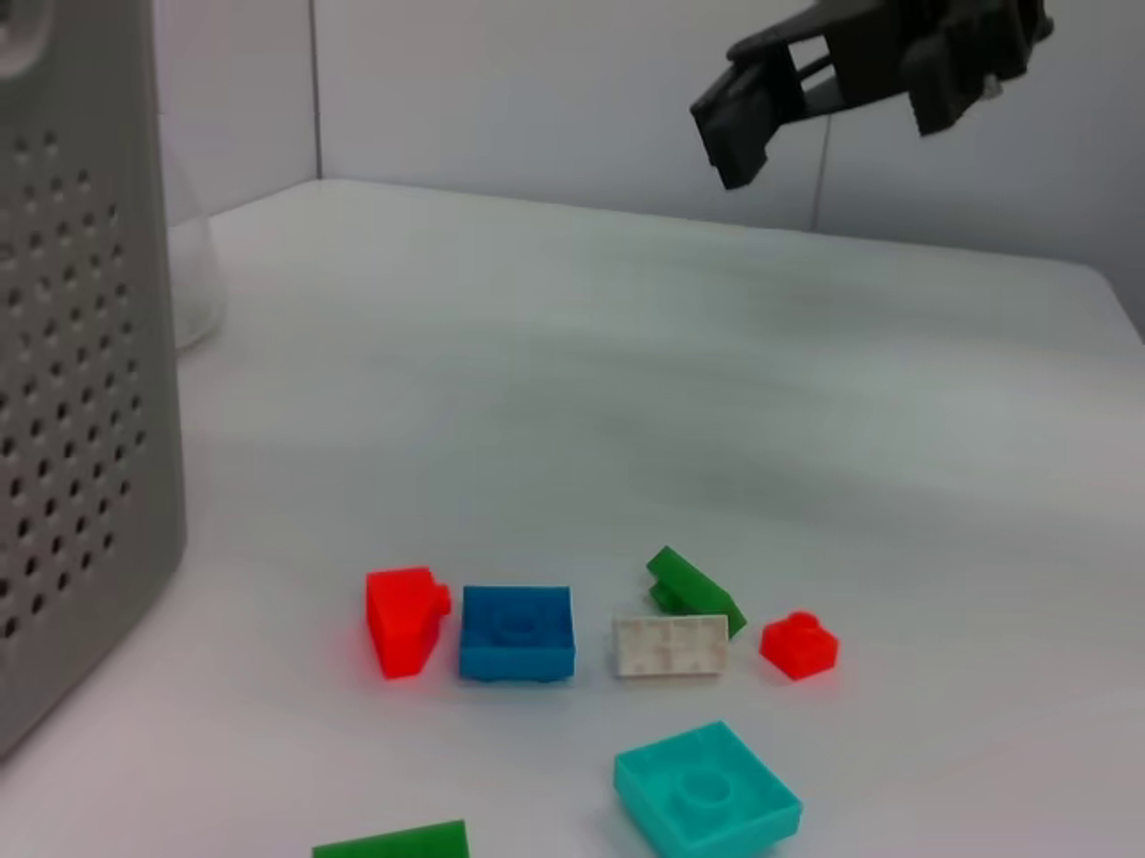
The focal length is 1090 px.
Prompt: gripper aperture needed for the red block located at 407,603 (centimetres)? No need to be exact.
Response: 2 cm

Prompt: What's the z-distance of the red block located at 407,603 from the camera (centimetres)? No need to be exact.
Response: 31 cm

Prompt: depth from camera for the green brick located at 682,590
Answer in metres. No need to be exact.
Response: 0.33 m

